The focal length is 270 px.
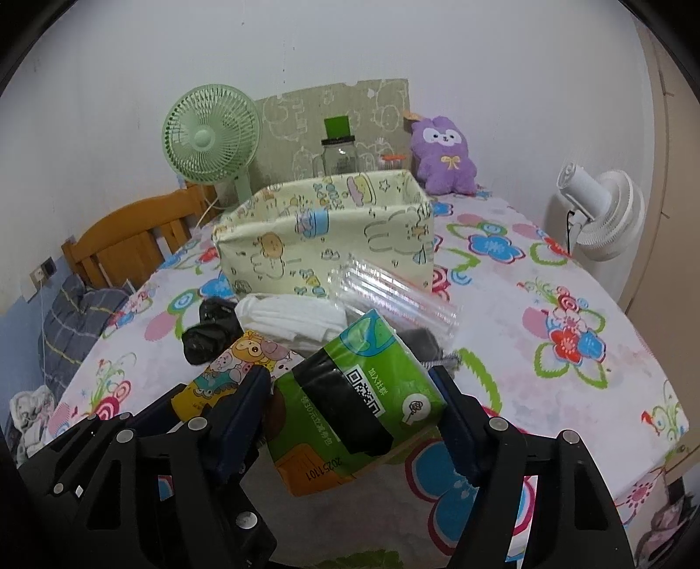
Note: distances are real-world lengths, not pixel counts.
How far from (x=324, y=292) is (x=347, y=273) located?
4.6 cm

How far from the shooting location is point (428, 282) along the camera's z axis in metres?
0.232

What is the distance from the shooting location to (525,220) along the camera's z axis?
15.16 inches

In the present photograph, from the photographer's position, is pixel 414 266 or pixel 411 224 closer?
pixel 411 224

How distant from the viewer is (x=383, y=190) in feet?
1.051

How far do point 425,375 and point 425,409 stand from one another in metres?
0.013

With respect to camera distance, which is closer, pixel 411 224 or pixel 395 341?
pixel 395 341

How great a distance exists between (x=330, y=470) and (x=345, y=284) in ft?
0.456

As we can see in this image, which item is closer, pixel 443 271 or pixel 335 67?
pixel 443 271

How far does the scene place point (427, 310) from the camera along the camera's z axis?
190mm

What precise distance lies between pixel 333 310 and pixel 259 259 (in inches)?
3.85

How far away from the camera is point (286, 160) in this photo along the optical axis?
62.5 cm

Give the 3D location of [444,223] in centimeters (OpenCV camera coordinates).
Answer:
(15.2, -11.9, 39.5)

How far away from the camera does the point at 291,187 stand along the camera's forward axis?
0.327 meters

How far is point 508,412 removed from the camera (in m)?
0.147

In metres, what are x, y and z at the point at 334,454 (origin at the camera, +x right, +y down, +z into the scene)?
(-0.005, 0.059, 0.092)

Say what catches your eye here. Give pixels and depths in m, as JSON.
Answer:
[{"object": "green tissue pack", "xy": [350, 402], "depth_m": 0.099}, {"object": "fabric bin", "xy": [326, 236], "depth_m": 0.212}, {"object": "flowered bedspread", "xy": [568, 306], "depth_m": 0.211}, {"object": "green fan", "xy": [210, 135], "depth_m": 0.381}]

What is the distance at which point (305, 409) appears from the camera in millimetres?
102
